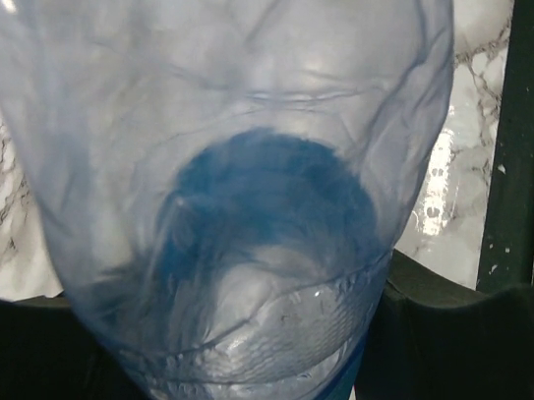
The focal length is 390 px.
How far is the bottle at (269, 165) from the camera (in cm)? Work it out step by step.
True size ≈ 27.1 cm
Edges: (23, 165), (426, 165)
Size in pixels = 426 - 23 = 403 px
Depth = focal length × true size / size in pixels = 390 × 27.1 / 403 = 26.2 cm
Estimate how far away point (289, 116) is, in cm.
24.7
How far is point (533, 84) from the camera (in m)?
0.258
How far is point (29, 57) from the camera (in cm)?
27.9
